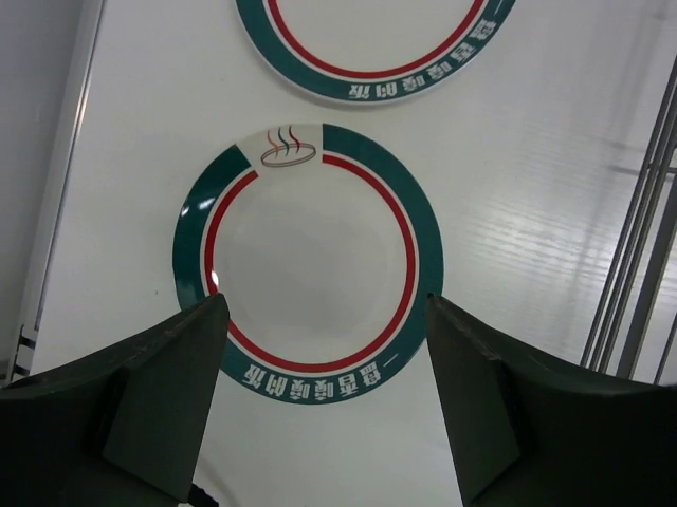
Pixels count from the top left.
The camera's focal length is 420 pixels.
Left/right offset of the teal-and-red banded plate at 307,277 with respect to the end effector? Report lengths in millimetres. Around 19 mm left.
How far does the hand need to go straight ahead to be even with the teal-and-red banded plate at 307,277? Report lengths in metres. Around 0.105 m to go.
